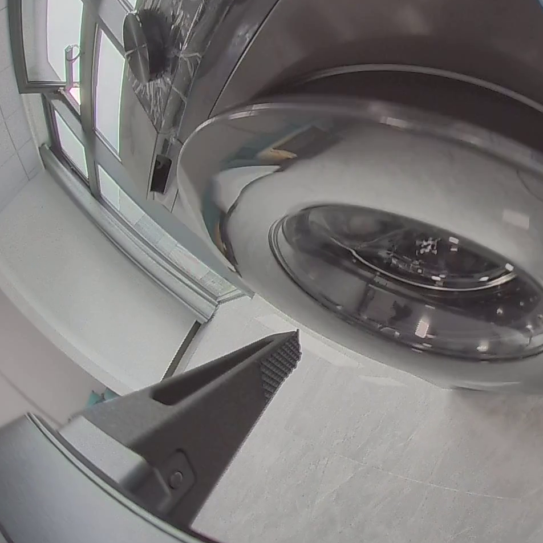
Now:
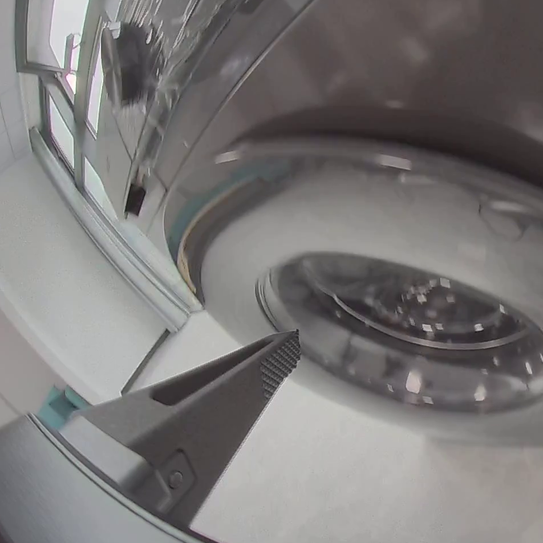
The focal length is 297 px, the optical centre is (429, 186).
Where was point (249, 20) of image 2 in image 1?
out of view
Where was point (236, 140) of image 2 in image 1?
[250, 97]
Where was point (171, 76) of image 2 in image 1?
[193, 45]
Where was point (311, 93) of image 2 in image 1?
[309, 41]
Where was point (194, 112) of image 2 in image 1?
[214, 75]
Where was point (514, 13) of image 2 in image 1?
out of view
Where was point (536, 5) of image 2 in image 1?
out of view
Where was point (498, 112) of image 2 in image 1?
[453, 33]
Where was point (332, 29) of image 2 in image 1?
out of view
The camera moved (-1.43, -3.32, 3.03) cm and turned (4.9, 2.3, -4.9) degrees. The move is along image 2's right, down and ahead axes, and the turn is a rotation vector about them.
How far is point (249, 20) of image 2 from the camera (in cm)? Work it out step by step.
Same point in image 1: out of view, so can't triangulate
Estimated depth ≈ 10.5 cm
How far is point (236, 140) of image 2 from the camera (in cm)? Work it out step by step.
Same point in image 1: (250, 97)
Lens distortion: too large to triangulate
Estimated depth ≈ 15.1 cm
